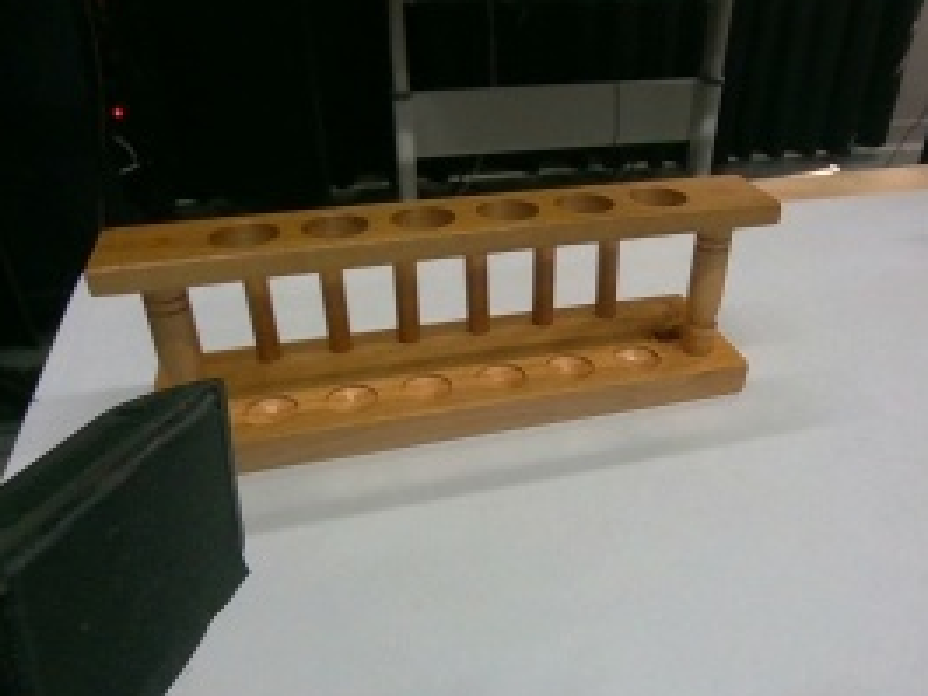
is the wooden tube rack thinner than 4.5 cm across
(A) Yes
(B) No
B
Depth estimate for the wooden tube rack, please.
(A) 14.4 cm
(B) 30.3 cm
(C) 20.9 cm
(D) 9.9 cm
B
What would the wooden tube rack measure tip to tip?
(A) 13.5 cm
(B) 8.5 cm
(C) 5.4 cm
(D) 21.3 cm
D
